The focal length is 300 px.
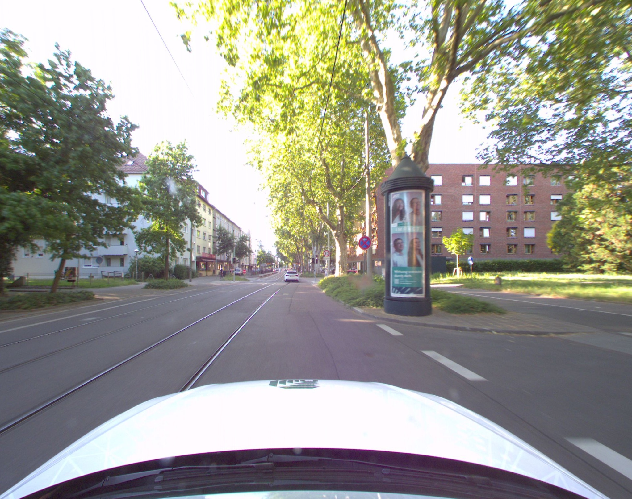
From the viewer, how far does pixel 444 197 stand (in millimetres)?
57806

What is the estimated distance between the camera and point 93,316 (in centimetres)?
924

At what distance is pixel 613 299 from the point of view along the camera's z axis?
1306 cm

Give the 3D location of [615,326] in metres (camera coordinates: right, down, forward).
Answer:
(7.30, 1.90, 8.01)

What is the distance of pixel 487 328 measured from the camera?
7.92 meters

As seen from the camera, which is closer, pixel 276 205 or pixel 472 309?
pixel 472 309

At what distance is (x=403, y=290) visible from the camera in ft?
32.3

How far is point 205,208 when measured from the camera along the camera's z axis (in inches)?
2337

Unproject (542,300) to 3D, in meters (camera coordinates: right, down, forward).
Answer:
(9.63, 2.22, 13.73)

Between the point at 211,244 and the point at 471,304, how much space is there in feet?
196

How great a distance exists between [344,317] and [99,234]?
14.7m

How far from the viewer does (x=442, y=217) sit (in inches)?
2274

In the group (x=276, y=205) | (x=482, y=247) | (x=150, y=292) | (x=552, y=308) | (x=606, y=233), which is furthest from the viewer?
(x=482, y=247)

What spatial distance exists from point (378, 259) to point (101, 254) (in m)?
43.9

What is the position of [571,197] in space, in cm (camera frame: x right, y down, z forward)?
(3048, -608, 3960)

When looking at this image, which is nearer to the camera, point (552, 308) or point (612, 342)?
point (612, 342)

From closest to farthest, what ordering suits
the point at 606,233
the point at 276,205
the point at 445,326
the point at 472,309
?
the point at 445,326, the point at 472,309, the point at 276,205, the point at 606,233

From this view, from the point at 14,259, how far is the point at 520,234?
6955 centimetres

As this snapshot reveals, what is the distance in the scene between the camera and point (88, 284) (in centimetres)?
2376

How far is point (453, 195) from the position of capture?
58.0m

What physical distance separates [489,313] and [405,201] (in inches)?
171

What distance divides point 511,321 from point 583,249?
1522 inches
